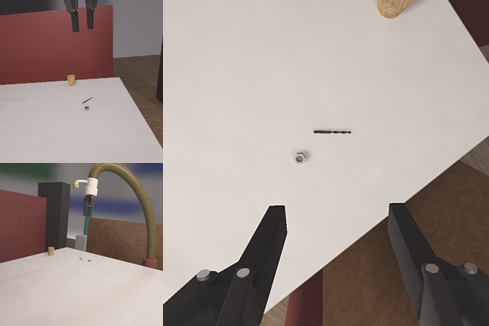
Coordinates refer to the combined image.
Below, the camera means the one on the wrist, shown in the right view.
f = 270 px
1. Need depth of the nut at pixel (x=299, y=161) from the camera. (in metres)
0.424 m
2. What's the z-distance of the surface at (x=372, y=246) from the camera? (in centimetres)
103.2 cm
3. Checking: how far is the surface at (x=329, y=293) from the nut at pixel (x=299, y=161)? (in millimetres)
762 mm
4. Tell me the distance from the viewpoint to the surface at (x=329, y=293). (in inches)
39.5 in
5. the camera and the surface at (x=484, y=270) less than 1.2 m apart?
Yep
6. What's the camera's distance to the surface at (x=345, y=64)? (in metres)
0.389 m
